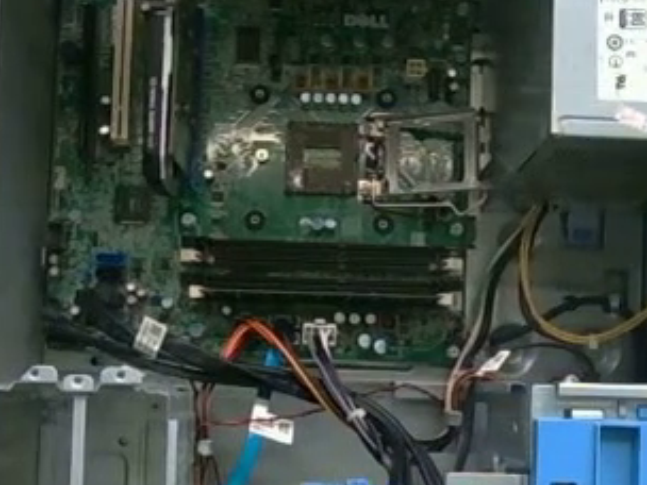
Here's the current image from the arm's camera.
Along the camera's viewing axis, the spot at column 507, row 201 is 48.8 centimeters out.
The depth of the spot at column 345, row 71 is 51.4 centimeters.
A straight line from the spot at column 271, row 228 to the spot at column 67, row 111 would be 13.8 centimeters long.
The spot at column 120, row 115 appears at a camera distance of 49.3 centimeters.
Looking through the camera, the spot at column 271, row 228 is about 49.8 centimeters away.
